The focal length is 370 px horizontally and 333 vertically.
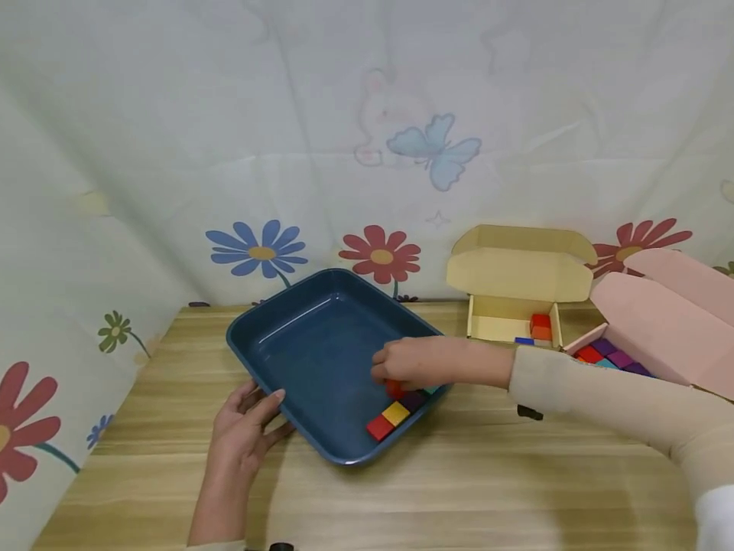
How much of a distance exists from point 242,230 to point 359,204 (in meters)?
0.189

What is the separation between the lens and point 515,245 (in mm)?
587

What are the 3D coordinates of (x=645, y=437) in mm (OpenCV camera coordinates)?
(253, 164, 312)

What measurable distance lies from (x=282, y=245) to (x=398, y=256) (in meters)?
0.199

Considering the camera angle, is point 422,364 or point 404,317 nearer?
point 422,364

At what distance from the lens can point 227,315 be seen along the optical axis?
80.0 cm

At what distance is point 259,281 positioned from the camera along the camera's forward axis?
74.2cm

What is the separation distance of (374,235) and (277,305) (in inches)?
8.81

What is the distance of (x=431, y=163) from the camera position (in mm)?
517

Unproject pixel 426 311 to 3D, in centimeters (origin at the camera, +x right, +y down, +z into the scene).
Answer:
(11.5, 7.8, 72.1)

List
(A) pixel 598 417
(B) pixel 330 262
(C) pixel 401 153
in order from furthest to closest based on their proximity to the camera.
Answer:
(B) pixel 330 262, (C) pixel 401 153, (A) pixel 598 417

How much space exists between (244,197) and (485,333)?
46.8 cm

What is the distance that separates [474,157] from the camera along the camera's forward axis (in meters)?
0.498

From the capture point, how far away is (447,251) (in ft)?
2.086

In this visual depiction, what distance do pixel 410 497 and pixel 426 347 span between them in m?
0.221

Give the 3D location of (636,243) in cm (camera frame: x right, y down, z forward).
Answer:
(44.3, -5.9, 56.7)

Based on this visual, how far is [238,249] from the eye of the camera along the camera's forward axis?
0.661 metres

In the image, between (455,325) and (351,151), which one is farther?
(455,325)

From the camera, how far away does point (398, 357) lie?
44.8 cm

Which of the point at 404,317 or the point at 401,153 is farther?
the point at 404,317

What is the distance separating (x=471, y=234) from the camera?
1.956 ft

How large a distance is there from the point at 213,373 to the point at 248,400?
135mm

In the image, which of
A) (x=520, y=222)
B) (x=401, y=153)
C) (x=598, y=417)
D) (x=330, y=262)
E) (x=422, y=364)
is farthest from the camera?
(x=330, y=262)
